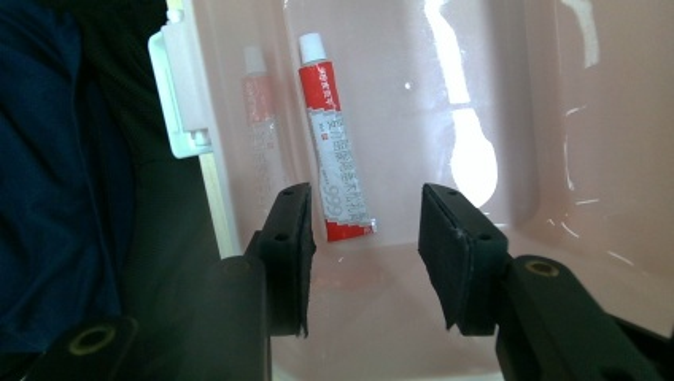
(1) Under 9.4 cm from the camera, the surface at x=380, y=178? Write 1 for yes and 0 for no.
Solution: 0
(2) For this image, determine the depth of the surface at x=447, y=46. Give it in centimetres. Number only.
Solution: 21.3
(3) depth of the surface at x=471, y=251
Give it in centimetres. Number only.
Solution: 7.3
